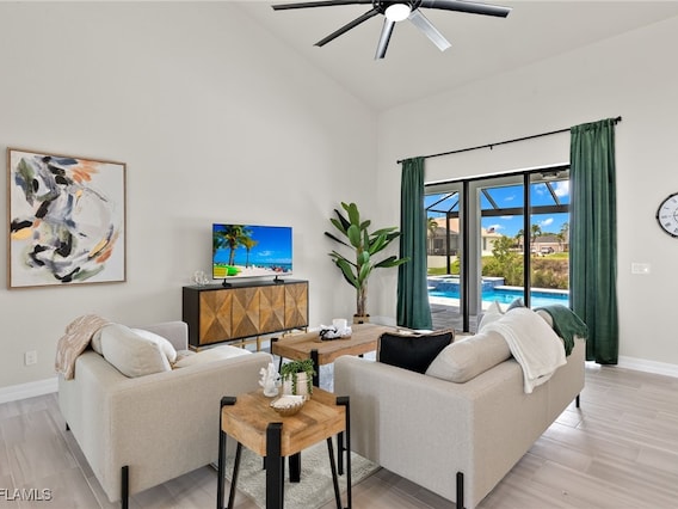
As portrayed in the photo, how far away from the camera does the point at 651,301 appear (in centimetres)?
401

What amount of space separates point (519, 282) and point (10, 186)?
5510 mm

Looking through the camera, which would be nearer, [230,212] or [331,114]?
[230,212]

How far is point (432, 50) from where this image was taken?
491 cm

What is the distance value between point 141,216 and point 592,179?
4858 millimetres

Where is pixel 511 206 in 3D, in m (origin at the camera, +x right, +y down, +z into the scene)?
(2.32, -0.65, 5.24)

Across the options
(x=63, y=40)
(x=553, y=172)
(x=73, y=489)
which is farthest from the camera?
(x=553, y=172)

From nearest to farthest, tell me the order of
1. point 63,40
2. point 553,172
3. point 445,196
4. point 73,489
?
point 73,489 < point 63,40 < point 553,172 < point 445,196

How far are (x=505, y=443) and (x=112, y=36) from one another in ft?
15.5

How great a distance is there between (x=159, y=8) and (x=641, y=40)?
5.08 m

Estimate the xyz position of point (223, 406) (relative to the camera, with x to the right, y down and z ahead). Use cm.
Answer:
(-52, 69, 180)

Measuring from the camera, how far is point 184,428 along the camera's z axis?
1990 mm

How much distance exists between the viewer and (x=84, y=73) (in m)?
3.75

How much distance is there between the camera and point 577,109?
448 cm

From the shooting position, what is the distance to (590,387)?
11.6ft

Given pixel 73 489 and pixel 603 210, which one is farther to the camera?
pixel 603 210

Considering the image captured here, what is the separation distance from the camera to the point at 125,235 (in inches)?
158

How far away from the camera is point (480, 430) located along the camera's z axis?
1.68m

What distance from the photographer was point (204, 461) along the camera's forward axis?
6.81 ft

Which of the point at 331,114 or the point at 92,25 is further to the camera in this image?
the point at 331,114

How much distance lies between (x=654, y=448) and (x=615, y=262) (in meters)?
2.30

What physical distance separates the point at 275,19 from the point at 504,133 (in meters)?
3.24

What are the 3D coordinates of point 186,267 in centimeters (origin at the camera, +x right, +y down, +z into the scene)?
(-170, 14, 449)
